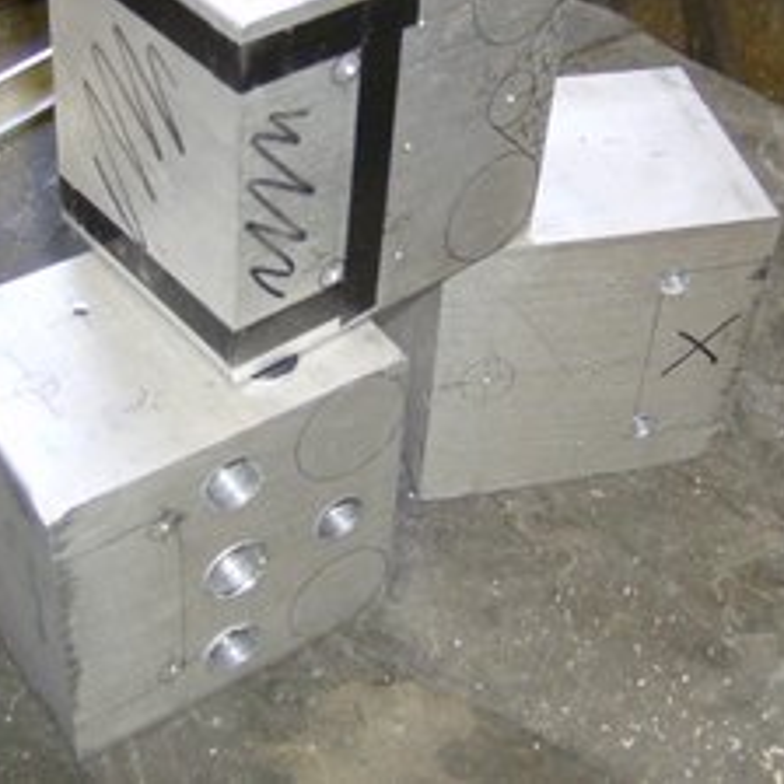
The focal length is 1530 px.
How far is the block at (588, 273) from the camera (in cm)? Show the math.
Opposite edges: (580, 74), (580, 478)
Actual span ≈ 17.9 cm
Apparent span = 478 - 74 = 404 px
Distance = focal length · actual span / apparent span = 1530 · 17.9 / 404 = 67.8 cm
